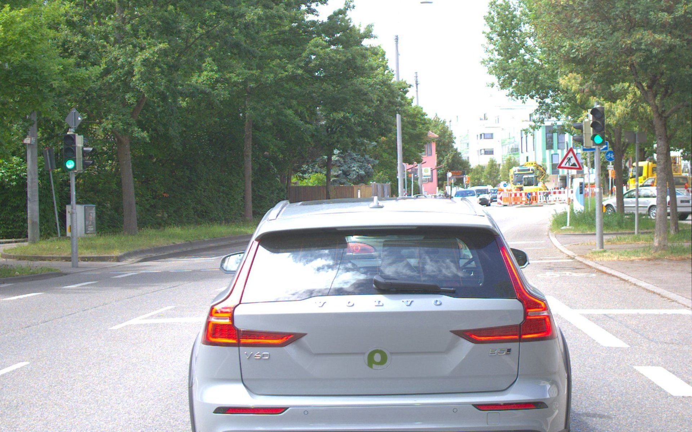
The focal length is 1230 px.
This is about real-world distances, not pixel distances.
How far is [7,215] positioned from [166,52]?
44.9ft

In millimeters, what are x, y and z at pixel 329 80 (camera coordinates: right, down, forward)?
(-573, -5334, 50647)

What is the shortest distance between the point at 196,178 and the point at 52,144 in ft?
43.2

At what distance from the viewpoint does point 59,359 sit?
40.6 ft

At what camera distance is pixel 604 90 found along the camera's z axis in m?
31.4

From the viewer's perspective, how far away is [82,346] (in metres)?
13.4

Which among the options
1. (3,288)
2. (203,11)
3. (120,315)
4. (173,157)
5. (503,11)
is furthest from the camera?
(173,157)

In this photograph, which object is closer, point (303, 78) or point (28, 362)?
point (28, 362)

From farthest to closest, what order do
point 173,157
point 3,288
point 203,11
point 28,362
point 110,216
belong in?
point 173,157 > point 110,216 > point 203,11 > point 3,288 > point 28,362

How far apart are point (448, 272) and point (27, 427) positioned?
401cm

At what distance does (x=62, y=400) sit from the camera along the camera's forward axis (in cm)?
959

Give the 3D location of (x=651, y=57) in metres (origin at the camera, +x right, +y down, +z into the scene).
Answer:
(5.66, -2.83, 22.71)

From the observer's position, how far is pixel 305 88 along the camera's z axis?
56.7 m

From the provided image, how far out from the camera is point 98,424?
8498mm

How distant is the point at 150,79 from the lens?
32.6m

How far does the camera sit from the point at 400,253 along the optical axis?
23.2 feet

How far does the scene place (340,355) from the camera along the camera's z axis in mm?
5418

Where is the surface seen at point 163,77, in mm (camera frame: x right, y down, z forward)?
(-4900, -3629, 33556)

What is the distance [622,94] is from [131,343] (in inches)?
831

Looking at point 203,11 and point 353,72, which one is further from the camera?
point 353,72

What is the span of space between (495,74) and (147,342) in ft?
99.7

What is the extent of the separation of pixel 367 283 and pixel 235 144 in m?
50.2

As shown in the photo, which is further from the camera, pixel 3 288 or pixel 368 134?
pixel 368 134
